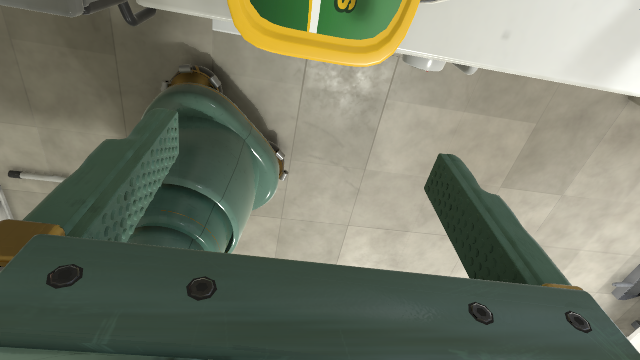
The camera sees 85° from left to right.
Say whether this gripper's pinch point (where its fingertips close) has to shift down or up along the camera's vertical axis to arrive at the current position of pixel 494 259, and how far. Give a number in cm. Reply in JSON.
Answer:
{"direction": "down", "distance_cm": 3.7}

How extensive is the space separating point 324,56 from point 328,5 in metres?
0.03

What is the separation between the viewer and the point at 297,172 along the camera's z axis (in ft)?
4.64

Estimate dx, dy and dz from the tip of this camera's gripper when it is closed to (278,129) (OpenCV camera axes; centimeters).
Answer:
(-15.1, -17.7, 115.1)

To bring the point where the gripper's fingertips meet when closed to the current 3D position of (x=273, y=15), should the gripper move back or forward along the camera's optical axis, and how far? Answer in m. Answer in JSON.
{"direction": "forward", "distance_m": 0.046}

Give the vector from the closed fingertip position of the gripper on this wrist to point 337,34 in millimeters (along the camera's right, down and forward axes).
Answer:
(14, -74, 54)

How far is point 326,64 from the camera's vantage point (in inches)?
46.36

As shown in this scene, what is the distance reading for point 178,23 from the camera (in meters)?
1.08

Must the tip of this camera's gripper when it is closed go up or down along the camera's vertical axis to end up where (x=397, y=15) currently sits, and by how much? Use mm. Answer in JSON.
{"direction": "up", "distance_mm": 83}

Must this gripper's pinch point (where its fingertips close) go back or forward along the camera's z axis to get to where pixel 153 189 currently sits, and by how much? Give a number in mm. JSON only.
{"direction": "back", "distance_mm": 30}

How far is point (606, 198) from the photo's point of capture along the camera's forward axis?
5.193 feet

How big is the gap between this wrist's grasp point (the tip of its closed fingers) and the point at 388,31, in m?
0.10

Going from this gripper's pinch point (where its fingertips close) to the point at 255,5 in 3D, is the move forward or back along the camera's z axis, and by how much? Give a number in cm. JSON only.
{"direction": "forward", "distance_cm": 4.3}

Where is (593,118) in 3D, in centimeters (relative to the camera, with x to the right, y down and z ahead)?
(105.7, -23.8, 134.8)

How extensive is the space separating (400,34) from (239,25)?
9.4 centimetres

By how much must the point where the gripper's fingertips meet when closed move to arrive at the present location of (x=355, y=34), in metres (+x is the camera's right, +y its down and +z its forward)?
(0.025, -0.074, 0.054)

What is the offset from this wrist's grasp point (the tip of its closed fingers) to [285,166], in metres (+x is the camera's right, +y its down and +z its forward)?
(-0.134, -0.042, 1.244)

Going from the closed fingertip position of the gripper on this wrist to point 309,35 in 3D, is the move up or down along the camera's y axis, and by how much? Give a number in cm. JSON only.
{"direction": "up", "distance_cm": 7.3}

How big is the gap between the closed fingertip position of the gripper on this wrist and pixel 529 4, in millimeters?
293
